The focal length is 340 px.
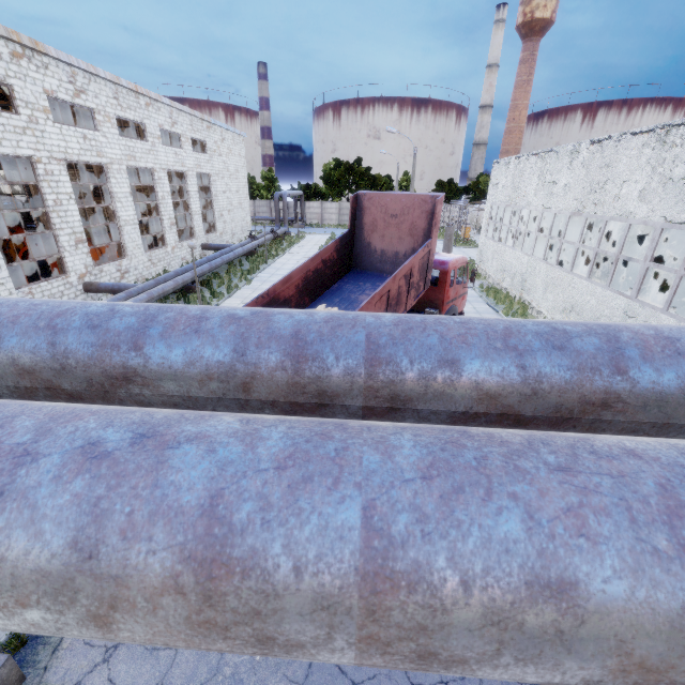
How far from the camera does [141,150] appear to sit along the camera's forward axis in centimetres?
2169

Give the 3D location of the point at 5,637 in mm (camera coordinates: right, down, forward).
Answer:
(-4730, 4143, 4812)

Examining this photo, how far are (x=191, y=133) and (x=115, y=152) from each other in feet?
33.2

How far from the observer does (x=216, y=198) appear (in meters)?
32.7

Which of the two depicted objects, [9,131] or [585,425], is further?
[9,131]

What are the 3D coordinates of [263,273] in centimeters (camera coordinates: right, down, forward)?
(-589, -517, 2566)

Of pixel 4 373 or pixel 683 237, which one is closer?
pixel 4 373

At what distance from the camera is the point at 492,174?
82.0 feet

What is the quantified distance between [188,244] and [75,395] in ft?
53.8

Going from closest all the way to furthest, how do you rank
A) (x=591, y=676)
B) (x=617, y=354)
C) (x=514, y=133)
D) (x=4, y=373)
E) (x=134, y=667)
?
(x=591, y=676) < (x=617, y=354) < (x=4, y=373) < (x=134, y=667) < (x=514, y=133)

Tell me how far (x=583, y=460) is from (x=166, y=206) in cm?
2903

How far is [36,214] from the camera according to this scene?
112 ft

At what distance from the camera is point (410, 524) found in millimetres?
722

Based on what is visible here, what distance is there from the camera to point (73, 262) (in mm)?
16984

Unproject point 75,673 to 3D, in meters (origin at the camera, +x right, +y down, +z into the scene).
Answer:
(-3.57, 4.42, 4.57)

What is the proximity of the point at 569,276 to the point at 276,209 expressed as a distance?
35.4 m

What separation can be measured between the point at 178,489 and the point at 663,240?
88.2 ft

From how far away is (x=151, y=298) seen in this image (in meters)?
16.1

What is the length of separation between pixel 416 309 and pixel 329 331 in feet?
38.9

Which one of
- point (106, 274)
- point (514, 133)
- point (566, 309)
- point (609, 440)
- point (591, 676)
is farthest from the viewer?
point (514, 133)

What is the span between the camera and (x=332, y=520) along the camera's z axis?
730 mm

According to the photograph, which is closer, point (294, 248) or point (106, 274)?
point (106, 274)

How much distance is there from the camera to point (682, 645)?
66cm
